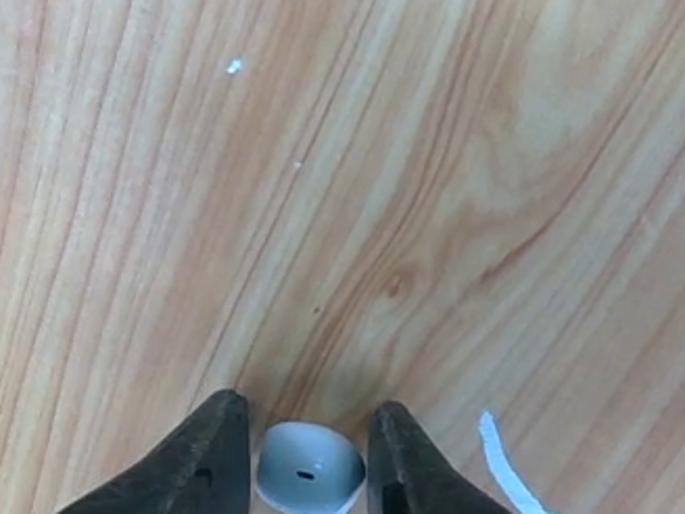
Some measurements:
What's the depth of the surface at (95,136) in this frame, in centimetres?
About 13 cm.
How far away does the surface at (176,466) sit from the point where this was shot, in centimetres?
11 cm from the camera.
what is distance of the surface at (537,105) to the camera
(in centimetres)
Close to 13 cm.
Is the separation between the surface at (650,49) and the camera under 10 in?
yes
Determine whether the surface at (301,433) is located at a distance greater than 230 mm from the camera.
no
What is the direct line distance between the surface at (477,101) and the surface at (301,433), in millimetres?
About 61 mm.
